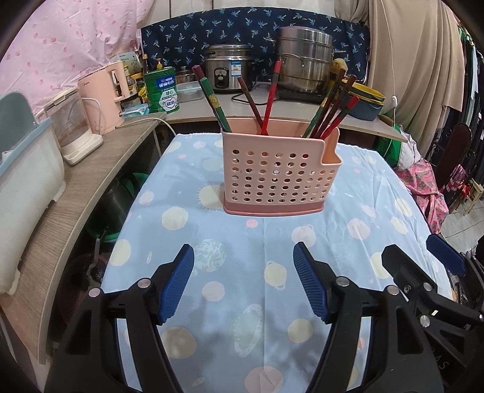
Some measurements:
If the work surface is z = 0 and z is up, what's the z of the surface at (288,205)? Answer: 2.0 cm.
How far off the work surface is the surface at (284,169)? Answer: 9.2 cm.
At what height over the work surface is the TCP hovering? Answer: 13.0 cm.
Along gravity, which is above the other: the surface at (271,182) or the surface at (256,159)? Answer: The surface at (256,159).
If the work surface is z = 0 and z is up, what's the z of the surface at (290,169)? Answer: 9.3 cm.
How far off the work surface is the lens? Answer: 24.9 cm.
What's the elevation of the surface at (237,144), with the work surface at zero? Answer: 12.7 cm.
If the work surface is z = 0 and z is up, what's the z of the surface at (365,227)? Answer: 0.0 cm.
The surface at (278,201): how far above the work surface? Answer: 2.9 cm.
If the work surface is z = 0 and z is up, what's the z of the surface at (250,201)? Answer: 2.8 cm.
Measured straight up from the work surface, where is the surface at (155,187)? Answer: 0.0 cm.
